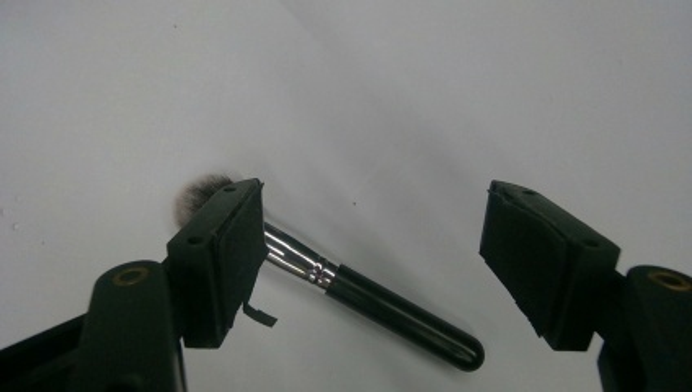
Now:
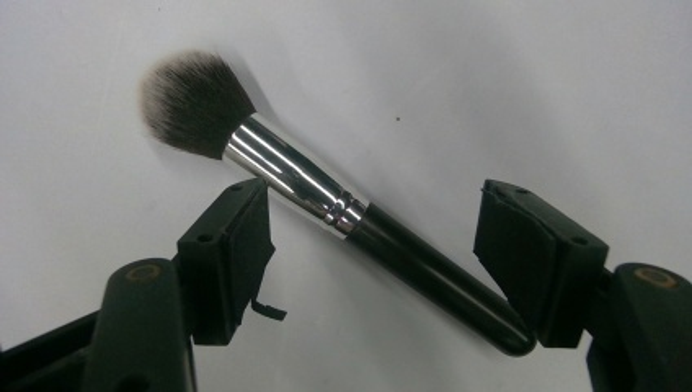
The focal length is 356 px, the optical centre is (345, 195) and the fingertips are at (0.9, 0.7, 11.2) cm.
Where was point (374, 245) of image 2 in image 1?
[346, 293]
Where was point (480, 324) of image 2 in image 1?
[435, 345]
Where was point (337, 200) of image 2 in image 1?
[315, 263]
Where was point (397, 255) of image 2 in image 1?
[364, 299]
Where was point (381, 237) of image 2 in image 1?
[351, 287]
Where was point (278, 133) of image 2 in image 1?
[271, 223]
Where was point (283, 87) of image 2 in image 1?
[271, 192]
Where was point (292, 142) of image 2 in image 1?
[282, 228]
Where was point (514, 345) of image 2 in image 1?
[466, 360]
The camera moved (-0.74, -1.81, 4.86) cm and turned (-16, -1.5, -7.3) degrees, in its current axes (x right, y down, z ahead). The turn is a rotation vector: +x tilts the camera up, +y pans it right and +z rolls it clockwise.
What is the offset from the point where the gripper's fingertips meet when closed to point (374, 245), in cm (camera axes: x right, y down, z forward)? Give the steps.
In image 1: (346, 293)
Lens distortion: small
Without the rotation = (346, 293) rotated by (16, 1.5, 7.3) degrees = (349, 191)
Parallax in y = 191 - 245 = -54 px
Pixels from centre = 191 - 195 = -4 px
Depth = (focal length × move down - pixels from centre × move ahead) / parallax = (356 × (-1.81) - (-4) × 4.86) / (-54) = (-644.36 - (-19.44)) / (-54) = -624.92 / (-54) = 11.6 cm
Right of the camera = (x - centre x) × depth / focal length = (374 - 345) × 11.6 / 356 = 0.9 cm
Down from the camera = (y - centre y) × depth / focal length = (245 - 195) × 11.6 / 356 = 1.6 cm
From the fingertips = (right, down, depth) - fingertips = (0.9, 1.6, 11.6) - (0.9, 0.7, 11.2) = (0.0, 0.9, 0.4) cm
Would the fingertips close on that exact spot? maybe
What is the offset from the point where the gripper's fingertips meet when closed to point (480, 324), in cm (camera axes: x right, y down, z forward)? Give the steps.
In image 1: (435, 345)
Lens distortion: small
Without the rotation = (435, 345) rotated by (16, 1.5, 7.3) degrees = (425, 248)
Parallax in y = 248 - 324 = -76 px
Pixels from centre = 248 - 195 = 53 px
Depth = (focal length × move down - pixels from centre × move ahead) / parallax = (356 × (-1.81) - 53 × 4.86) / (-76) = (-644.36 - 257.58) / (-76) = -901.94 / (-76) = 11.9 cm
Right of the camera = (x - centre x) × depth / focal length = (480 - 345) × 11.9 / 356 = 4.5 cm
Down from the camera = (y - centre y) × depth / focal length = (324 - 195) × 11.9 / 356 = 4.3 cm
From the fingertips = (right, down, depth) - fingertips = (4.5, 4.3, 11.9) - (0.9, 0.7, 11.2) = (3.6, 3.6, 0.7) cm
Would the fingertips close on that exact spot? no
